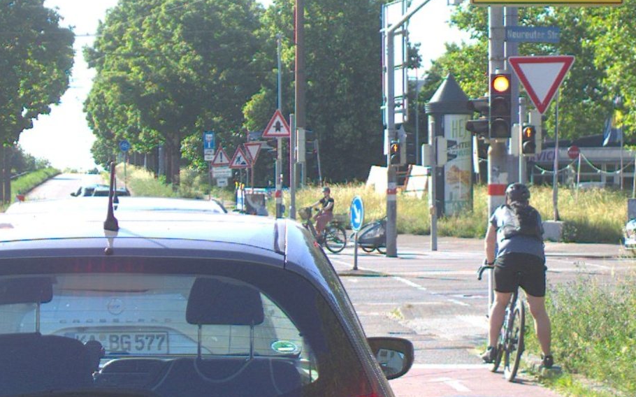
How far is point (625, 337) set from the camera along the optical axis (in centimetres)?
1935

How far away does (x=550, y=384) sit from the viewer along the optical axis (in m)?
20.6

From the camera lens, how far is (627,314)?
64.3 ft

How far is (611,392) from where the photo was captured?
19.1 meters

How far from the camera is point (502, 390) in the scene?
19.8 metres

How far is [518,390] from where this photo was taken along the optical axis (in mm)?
19806
